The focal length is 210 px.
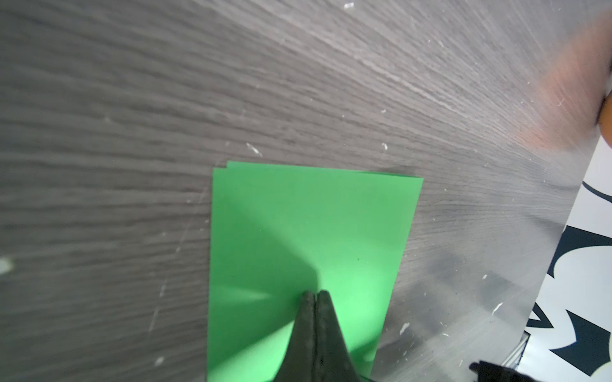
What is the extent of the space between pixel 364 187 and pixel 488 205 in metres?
0.155

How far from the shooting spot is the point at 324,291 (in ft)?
0.297

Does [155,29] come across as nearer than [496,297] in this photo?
Yes

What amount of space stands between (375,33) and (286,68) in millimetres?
41

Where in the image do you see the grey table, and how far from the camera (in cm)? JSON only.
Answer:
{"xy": [133, 166], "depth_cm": 5.4}

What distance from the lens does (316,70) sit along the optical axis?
0.073 meters

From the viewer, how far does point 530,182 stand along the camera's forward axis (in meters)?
0.232

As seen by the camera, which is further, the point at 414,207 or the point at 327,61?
the point at 414,207

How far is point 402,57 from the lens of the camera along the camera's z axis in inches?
3.62

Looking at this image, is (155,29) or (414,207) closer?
(155,29)

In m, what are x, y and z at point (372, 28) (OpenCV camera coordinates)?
(0.023, -0.055, 0.081)

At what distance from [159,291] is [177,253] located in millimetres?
12

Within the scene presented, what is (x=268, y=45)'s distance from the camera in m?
0.064

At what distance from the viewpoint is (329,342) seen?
6.5cm

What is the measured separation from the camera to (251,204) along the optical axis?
72mm

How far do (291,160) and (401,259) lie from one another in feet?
0.313

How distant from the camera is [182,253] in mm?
65

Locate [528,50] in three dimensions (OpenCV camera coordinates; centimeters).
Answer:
(15.6, -9.0, 15.4)
